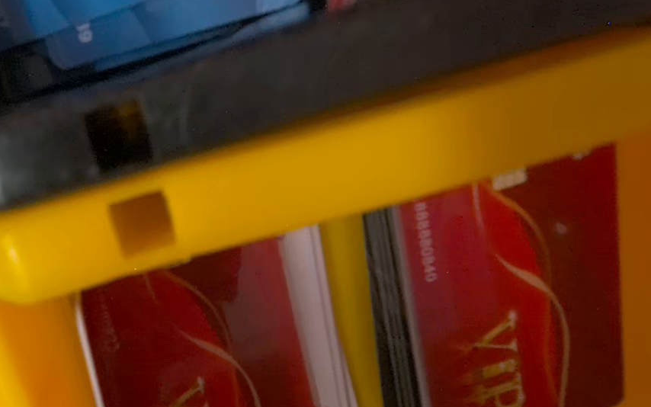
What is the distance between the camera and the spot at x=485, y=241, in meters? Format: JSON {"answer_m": 0.144}
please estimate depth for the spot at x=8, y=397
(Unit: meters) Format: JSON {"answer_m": 0.088}
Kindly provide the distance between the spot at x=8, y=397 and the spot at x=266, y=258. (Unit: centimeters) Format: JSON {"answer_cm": 7.0}
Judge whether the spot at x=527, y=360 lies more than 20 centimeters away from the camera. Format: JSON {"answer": false}
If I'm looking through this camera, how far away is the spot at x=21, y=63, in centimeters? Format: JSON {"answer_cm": 10.1}
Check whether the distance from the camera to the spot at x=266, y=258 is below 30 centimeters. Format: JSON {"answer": true}
